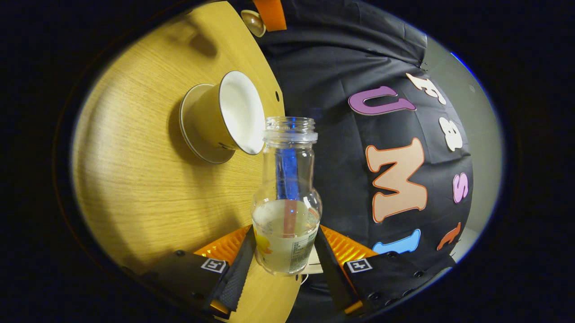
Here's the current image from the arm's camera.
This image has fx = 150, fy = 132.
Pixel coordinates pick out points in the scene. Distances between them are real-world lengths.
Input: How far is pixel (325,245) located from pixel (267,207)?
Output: around 5.8 cm
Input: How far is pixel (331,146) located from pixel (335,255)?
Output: around 56.0 cm
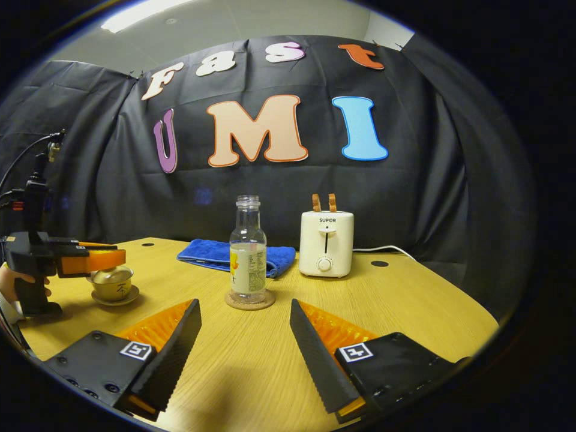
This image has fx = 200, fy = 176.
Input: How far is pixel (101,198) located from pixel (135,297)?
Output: around 111.3 cm
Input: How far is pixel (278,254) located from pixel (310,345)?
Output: around 42.1 cm
